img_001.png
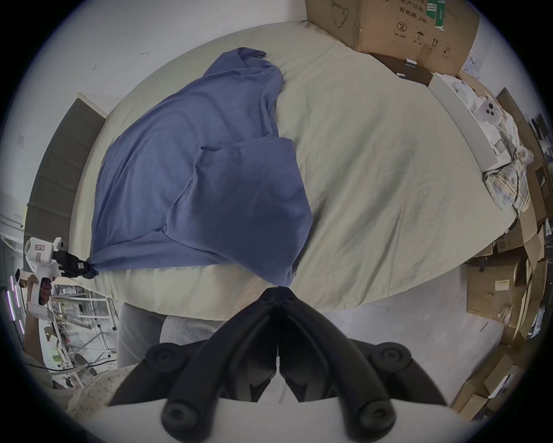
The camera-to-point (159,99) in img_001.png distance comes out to 35 cm.
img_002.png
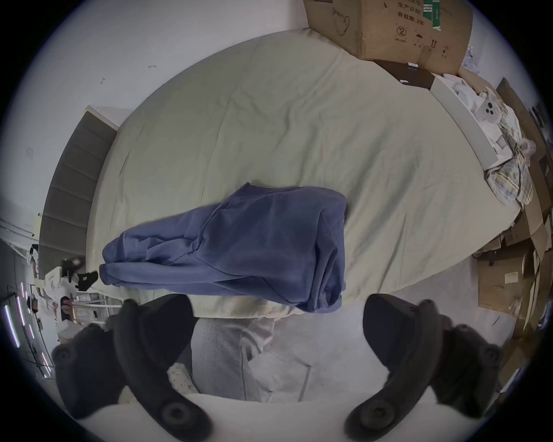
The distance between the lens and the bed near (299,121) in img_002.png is 28 cm.
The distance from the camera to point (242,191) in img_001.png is 22 cm.
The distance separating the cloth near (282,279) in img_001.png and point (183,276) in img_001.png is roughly 15 cm.
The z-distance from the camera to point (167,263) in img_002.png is 26 cm.
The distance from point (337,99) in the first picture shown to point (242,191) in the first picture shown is 24 cm.
